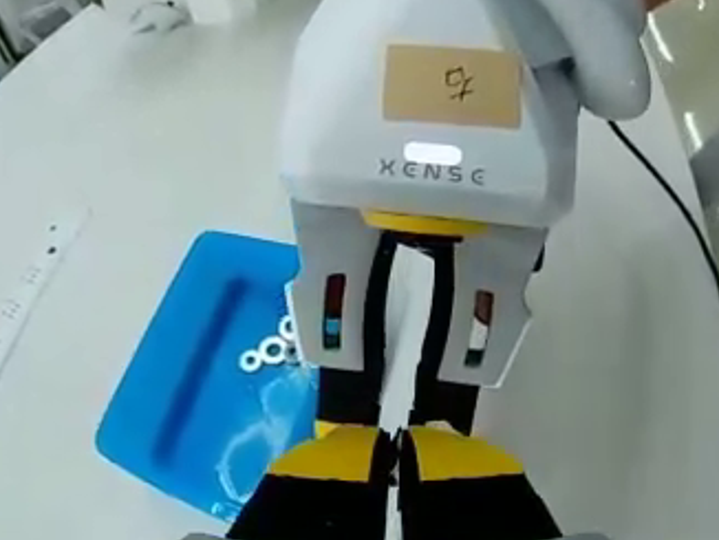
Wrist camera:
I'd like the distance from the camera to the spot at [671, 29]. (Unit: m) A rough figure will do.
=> 1.83 m
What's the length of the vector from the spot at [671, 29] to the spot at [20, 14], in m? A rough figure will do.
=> 3.70 m
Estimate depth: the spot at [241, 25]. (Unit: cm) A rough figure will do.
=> 62 cm
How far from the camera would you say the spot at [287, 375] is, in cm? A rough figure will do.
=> 30 cm
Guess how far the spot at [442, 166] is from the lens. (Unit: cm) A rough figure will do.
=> 8 cm
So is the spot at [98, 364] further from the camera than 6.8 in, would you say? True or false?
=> True
